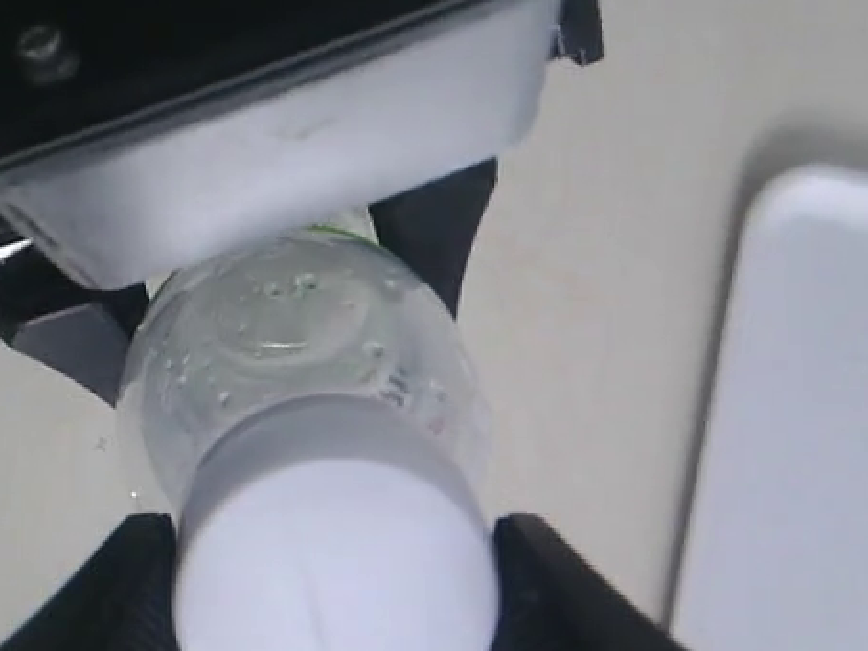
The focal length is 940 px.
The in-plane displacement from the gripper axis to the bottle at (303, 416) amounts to 0.004 m left and 0.021 m up.
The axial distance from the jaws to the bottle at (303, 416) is 0.006 m.
